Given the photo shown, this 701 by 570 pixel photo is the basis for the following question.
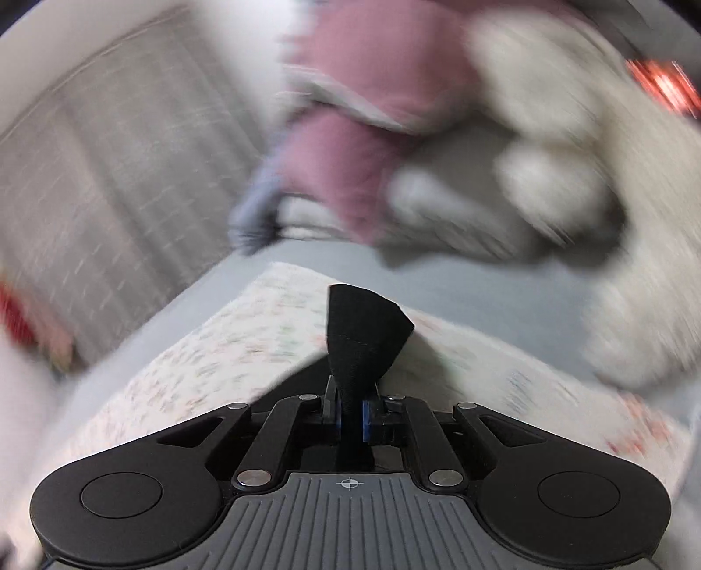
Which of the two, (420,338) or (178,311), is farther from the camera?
(178,311)

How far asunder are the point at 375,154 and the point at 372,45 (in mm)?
127

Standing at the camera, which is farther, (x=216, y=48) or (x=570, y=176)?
(x=216, y=48)

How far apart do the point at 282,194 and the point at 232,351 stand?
1.834ft

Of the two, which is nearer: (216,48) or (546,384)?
(546,384)

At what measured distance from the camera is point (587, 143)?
0.521 ft

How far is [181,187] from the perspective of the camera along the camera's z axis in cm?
200.6

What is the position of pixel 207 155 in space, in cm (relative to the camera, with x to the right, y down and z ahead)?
(-104.6, -106.9, 203.0)

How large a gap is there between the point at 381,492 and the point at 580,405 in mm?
147

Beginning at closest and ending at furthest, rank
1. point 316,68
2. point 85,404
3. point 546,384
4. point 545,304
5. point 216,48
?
point 546,384, point 545,304, point 316,68, point 85,404, point 216,48

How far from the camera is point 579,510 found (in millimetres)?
41

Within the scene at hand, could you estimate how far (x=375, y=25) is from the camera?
22.2 cm

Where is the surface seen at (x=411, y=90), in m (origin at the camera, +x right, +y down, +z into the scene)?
(0.044, -0.168, 0.217)

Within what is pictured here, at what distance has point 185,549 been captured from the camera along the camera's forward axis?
0.036 meters

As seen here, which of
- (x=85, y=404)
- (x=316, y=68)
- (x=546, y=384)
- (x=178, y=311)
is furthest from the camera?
(x=178, y=311)

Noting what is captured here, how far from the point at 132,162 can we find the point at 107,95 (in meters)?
0.651

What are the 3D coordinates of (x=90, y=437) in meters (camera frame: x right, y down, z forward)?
(-0.555, 0.276, 0.492)

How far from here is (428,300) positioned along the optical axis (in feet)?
1.000

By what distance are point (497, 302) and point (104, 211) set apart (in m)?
2.473

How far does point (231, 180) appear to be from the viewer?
2147 millimetres

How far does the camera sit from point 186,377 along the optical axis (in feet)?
1.521

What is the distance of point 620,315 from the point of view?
132mm

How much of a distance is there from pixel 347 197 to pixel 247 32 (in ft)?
6.638
